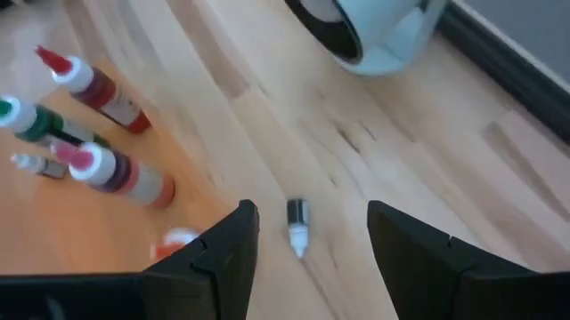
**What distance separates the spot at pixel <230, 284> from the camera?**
about 2.8 inches

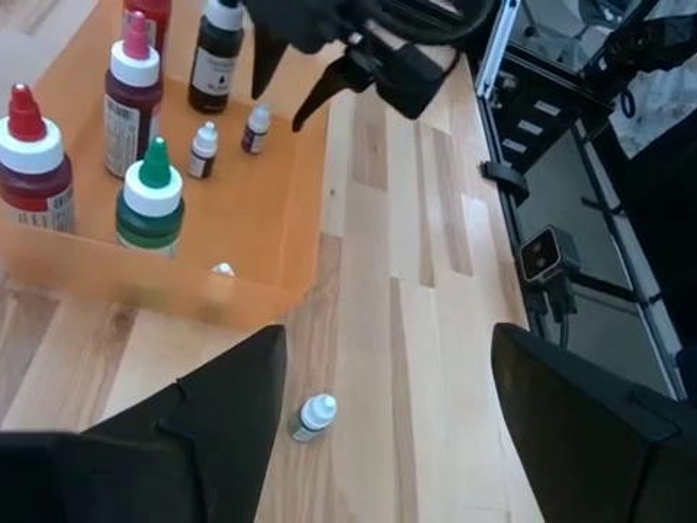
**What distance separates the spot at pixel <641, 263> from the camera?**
about 89.0 inches

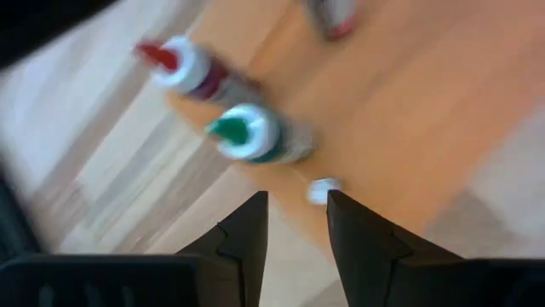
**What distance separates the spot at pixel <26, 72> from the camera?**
about 15.4 inches

